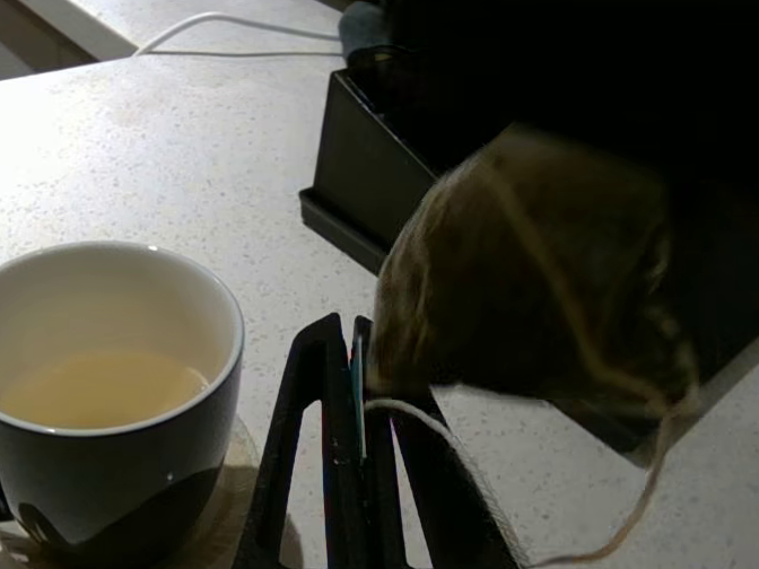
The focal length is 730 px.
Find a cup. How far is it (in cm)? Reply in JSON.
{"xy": [105, 487], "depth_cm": 21.8}
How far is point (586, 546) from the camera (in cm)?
30.3
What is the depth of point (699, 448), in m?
0.35
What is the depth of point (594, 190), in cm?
8.3
